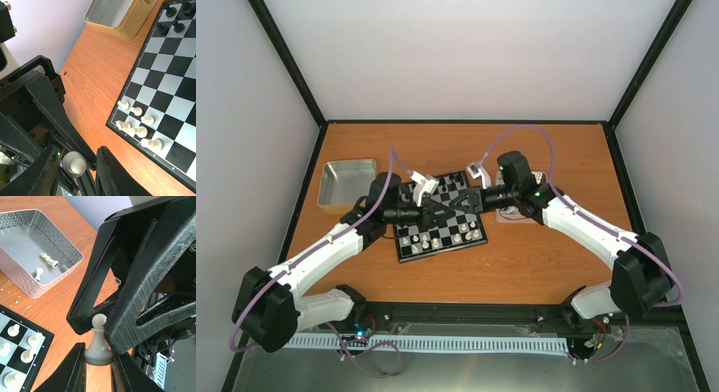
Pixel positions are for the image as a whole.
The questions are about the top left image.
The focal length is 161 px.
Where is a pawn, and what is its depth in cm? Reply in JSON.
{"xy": [75, 164], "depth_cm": 9.1}
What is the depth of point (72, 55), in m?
0.598
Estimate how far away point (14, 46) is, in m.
0.581
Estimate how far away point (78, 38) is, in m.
0.596
